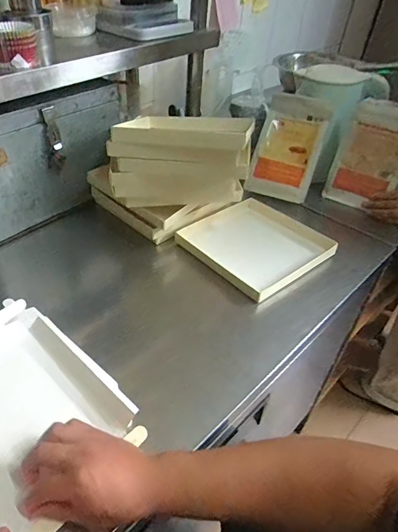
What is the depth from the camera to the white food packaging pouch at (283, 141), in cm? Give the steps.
Edge pixels: (306, 96), (275, 198)
Real span across the view ~ 24.9 cm
Span in pixels = sqrt((306 - 275)**2 + (198 - 96)**2) = 107 px
Focal length ~ 400 px
Distance from the camera = focal length * real span / span in pixels = 400 * 24.9 / 107 = 93.1 cm
